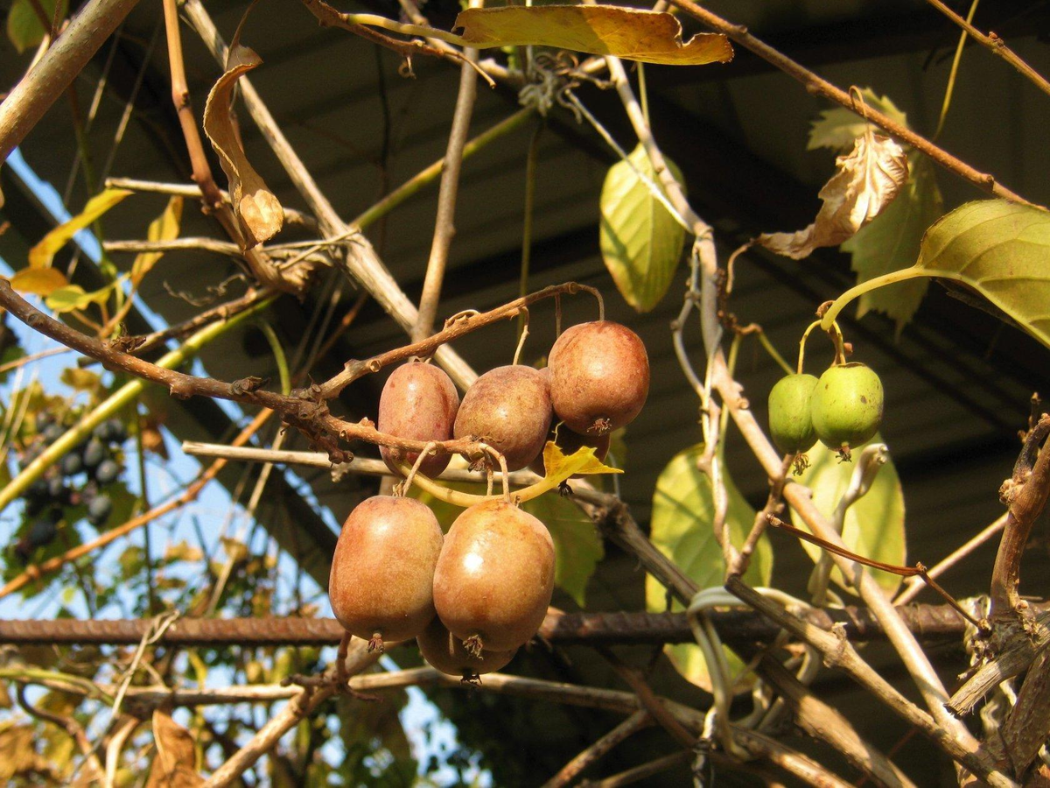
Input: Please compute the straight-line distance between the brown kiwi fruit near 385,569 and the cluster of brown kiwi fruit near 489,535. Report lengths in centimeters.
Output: approximately 2.1 centimeters
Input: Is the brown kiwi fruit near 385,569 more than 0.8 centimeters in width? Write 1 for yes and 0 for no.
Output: 1
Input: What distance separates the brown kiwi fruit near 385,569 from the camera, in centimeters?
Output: approximately 25.7 centimeters
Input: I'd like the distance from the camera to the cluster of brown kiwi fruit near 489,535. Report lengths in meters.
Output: approximately 0.253 meters
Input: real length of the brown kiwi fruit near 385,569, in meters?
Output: approximately 0.029 meters
